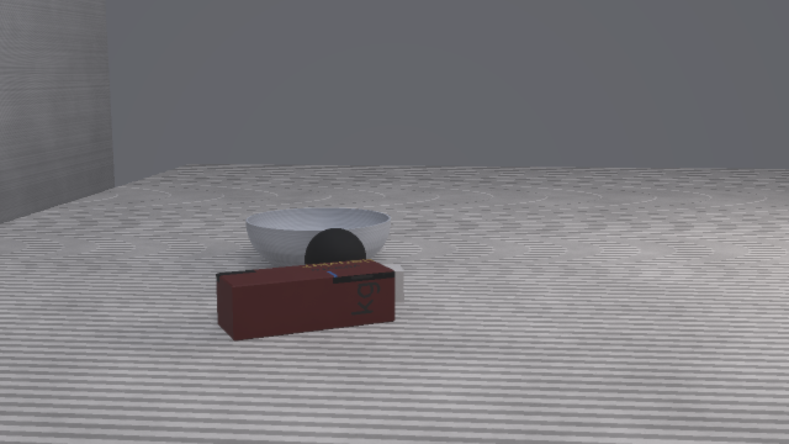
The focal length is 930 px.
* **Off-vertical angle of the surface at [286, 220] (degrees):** 11
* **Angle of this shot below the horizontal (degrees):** 9
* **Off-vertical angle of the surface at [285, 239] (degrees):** 9
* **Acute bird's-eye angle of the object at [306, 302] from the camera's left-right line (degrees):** 24
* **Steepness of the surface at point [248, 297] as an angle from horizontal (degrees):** 90
